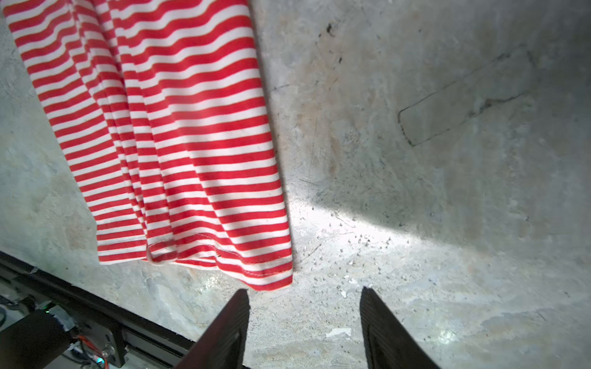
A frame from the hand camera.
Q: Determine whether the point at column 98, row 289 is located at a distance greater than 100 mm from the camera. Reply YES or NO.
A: YES
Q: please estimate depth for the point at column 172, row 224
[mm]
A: Maybe 156 mm.
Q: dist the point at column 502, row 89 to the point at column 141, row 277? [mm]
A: Just about 315 mm.
